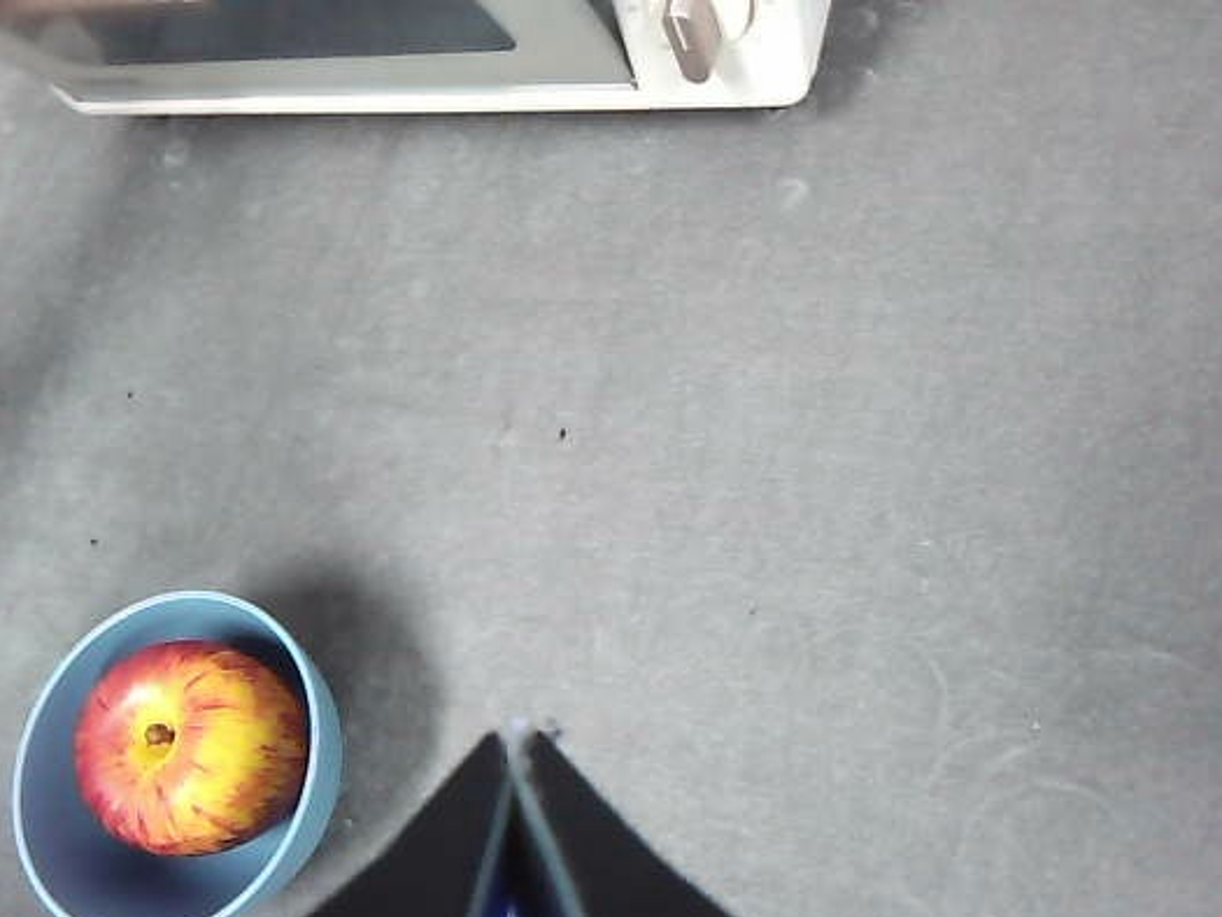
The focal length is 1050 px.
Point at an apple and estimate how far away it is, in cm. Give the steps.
Location: (192, 734)
Opposite edges: (75, 747), (308, 747)
Span in pixels = 308 - 75 = 233 px
Actual span ~ 7.9 cm
Depth = focal length * actual span / span in pixels = 1050 * 7.9 / 233 = 35.6 cm
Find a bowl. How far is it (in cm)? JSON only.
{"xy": [124, 897], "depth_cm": 37.3}
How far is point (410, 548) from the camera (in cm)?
42.4
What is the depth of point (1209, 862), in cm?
30.3
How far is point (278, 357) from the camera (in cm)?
47.7
